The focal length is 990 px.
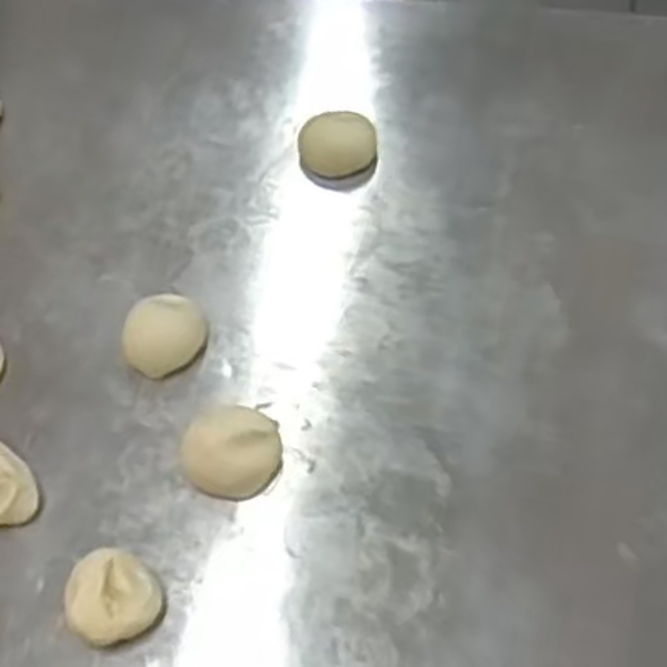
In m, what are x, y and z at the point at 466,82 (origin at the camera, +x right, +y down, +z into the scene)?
(0.090, -0.171, 0.674)

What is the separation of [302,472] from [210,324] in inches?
4.35

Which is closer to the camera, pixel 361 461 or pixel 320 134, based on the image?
pixel 361 461

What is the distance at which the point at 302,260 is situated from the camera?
2.018ft

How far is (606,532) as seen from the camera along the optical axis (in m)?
0.523

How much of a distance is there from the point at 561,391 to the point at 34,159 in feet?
1.230

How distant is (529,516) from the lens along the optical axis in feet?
1.743

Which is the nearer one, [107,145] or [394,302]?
[394,302]

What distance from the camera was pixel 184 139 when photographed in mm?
664

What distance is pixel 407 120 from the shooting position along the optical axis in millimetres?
660

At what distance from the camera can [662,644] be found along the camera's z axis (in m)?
0.495

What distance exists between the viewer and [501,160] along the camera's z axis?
637mm

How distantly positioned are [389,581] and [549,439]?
0.392 feet

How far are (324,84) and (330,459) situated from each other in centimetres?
27.3

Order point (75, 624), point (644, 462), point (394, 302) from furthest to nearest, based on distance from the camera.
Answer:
point (394, 302) → point (644, 462) → point (75, 624)

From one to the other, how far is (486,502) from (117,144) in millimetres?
341

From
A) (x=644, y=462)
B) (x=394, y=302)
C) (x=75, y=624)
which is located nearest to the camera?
(x=75, y=624)

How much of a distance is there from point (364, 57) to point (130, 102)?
166 millimetres

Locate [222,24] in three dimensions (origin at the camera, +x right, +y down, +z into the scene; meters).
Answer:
(-0.081, -0.227, 0.720)

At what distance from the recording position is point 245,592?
0.519 meters

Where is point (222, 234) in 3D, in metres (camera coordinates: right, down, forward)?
(-0.071, -0.063, 0.627)

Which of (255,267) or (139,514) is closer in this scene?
(139,514)

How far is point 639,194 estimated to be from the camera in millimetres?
618
